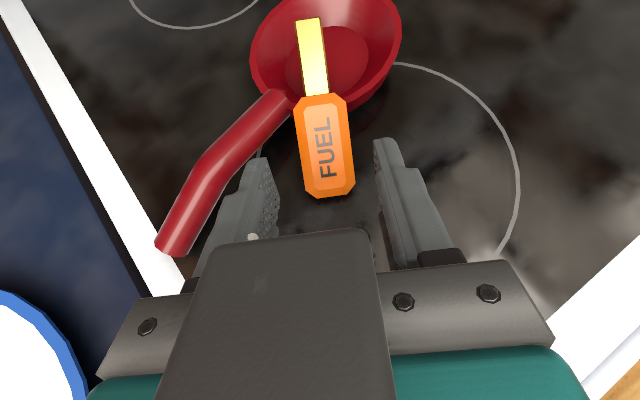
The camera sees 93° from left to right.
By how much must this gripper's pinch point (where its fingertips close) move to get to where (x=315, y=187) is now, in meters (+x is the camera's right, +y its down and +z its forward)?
(-0.005, 0.006, 0.052)

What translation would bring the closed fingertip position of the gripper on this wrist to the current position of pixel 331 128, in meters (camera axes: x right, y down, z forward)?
(0.006, -0.032, 0.043)

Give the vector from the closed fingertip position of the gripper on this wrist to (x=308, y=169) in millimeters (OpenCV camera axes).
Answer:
(-10, -6, 51)

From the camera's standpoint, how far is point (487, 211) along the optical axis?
21.7 centimetres

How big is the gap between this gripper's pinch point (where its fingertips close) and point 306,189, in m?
0.060

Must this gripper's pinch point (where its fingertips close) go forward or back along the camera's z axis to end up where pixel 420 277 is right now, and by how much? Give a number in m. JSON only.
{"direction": "back", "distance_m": 0.087}

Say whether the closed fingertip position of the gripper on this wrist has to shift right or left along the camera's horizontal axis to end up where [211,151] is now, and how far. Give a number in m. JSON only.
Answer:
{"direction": "left", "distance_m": 0.072}

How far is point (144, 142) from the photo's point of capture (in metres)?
0.252

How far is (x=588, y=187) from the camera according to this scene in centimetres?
21.8

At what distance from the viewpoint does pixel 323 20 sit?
0.861 feet

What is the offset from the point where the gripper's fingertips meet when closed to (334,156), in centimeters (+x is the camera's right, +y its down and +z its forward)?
(0.8, -1.4, 4.7)

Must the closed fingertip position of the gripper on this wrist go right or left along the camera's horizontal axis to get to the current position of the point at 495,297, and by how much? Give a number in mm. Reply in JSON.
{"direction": "right", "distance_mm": 35}

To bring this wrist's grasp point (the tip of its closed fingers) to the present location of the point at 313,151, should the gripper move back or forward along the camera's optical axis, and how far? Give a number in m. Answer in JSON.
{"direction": "forward", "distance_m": 0.046}

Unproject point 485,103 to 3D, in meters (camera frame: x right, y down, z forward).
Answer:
(0.132, -0.077, 0.243)

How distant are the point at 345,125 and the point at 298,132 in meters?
0.032

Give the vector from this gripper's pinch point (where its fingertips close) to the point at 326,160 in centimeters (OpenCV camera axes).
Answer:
(0.3, -1.2, 4.7)

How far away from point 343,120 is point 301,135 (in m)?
0.030

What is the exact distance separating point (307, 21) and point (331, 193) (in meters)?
0.115

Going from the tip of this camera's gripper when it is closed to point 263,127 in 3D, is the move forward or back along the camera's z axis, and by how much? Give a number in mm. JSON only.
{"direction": "forward", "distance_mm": 51}

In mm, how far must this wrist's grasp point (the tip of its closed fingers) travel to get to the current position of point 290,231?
78
